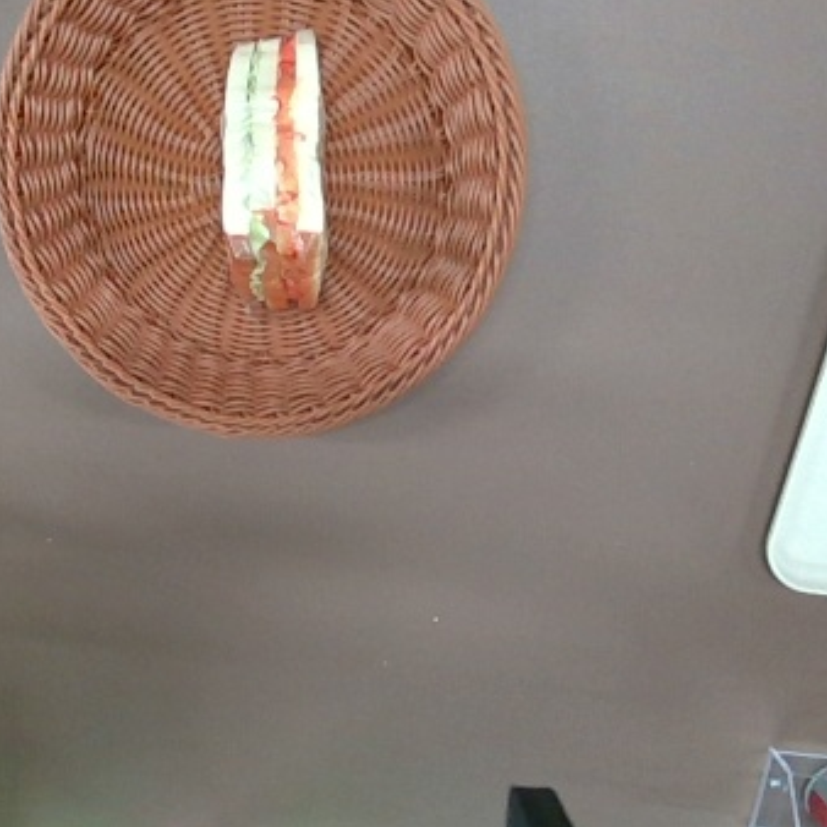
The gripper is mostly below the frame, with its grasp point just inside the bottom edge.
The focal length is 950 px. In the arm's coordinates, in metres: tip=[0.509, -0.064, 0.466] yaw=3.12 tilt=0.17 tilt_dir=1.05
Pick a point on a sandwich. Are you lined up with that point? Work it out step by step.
Sandwich: pixel (272, 140)
Where the gripper would land: (339, 357)
Error right in the picture: about -0.030 m
Error up in the picture: about 0.122 m
Picture right, in the arm's axes = (cos(yaw), sin(yaw)) = (cos(3.12), sin(3.12)) = (-1.000, 0.022)
Picture up, in the arm's axes = (-sin(yaw), cos(yaw)) = (-0.022, -1.000)
Move = error right * picture right + error up * picture up = -0.030 * (-1.000, 0.022) + 0.122 * (-0.022, -1.000) = (0.027, -0.123) m
Goal = tip + move = (0.509, -0.064) + (0.027, -0.123) = (0.536, -0.187) m
Distance to move = sqrt(0.027^2 + (-0.123)^2) = 0.126 m
Lined up (within 0.02 m)? 0.126 >= 0.02, so no
